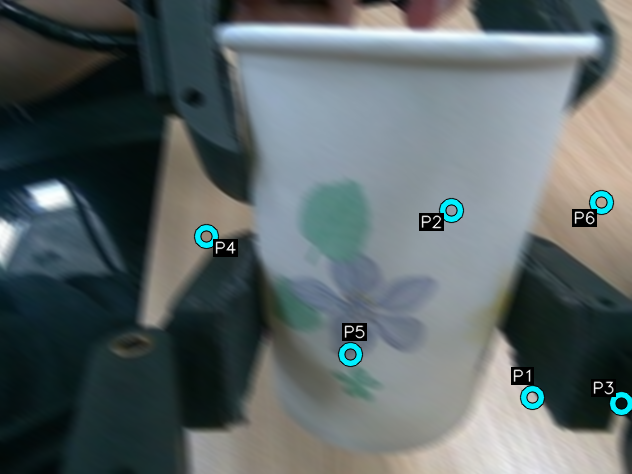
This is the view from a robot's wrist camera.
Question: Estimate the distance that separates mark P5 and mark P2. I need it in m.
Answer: 0.031 m

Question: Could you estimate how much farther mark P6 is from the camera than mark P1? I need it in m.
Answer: 0.067 m, approximately.

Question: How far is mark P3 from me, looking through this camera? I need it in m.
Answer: It's about 0.066 m away.

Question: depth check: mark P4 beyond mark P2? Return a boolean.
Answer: True

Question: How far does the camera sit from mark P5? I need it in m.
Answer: 0.075 m or so.

